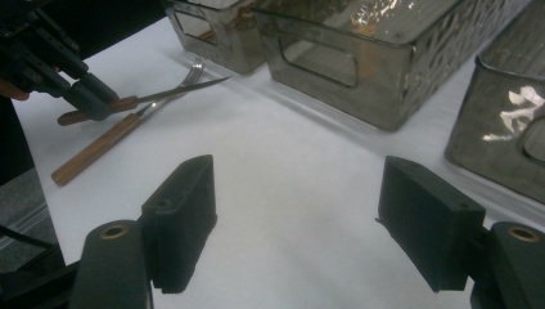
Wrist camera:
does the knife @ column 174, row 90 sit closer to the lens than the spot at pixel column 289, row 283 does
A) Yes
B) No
B
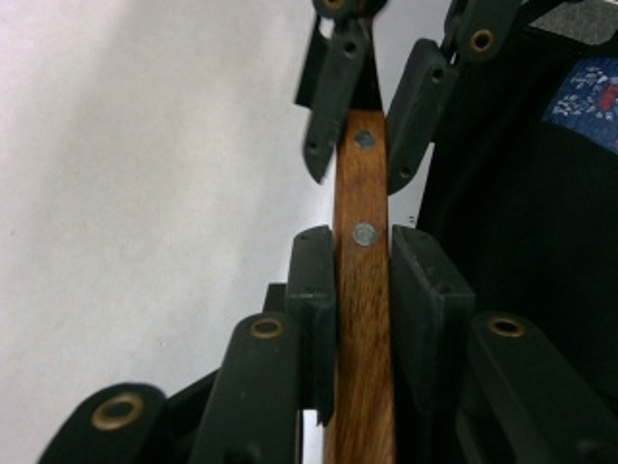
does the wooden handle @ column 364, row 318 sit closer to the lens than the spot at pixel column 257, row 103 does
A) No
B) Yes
B
